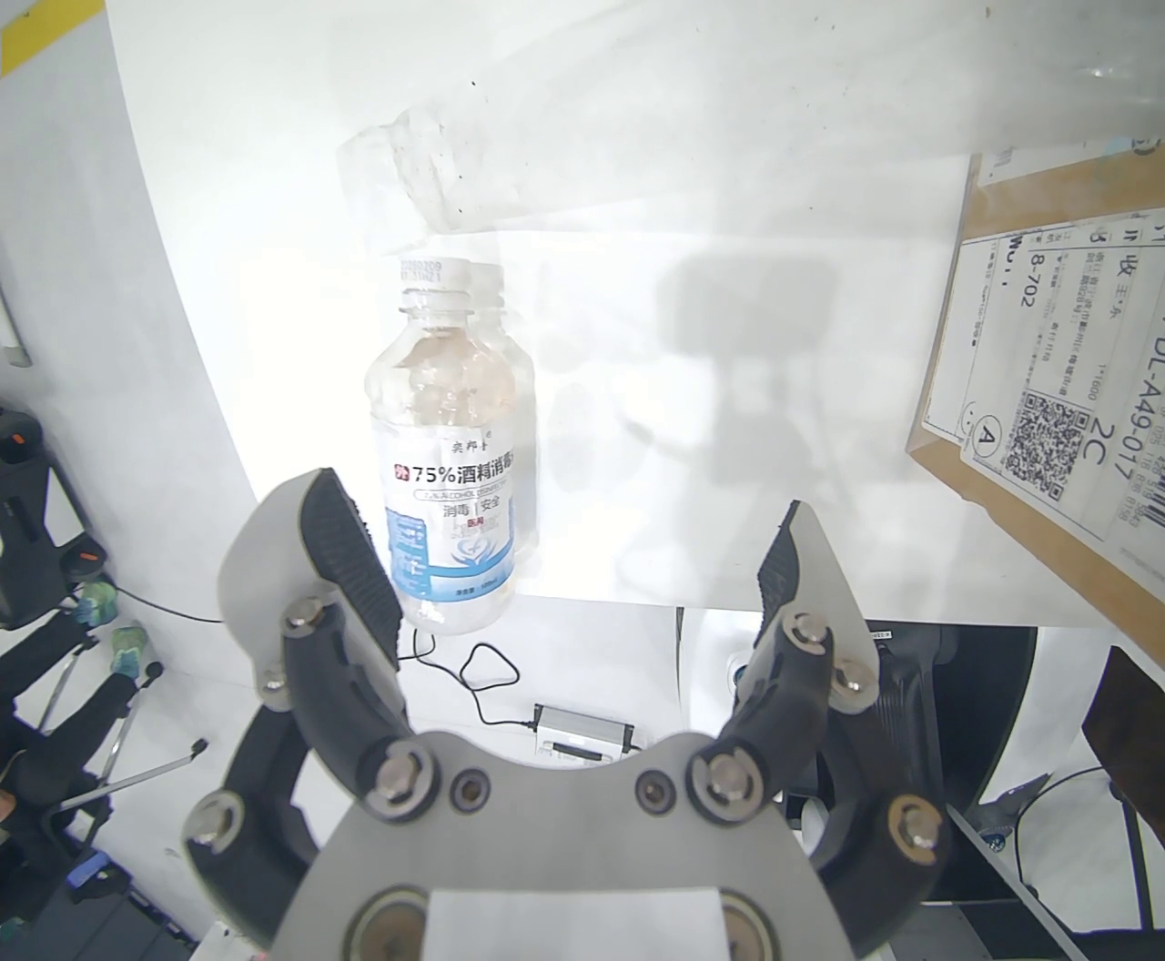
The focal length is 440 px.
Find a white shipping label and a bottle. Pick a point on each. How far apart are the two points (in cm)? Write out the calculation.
White shipping label: pixel (1008, 399), depth ≈ 13.1 cm
Bottle: pixel (439, 389), depth ≈ 18.1 cm
Offset across the image ≈ 19.6 cm
Depth offset = 18.1 - 13.1 = 5.0 cm
Straight-line distance = √(offset across the image² + depth offset²) = √(19.6² + 5.0²) = 20.2 cm
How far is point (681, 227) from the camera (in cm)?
18.1
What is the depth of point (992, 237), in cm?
13.8
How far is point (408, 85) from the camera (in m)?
0.176
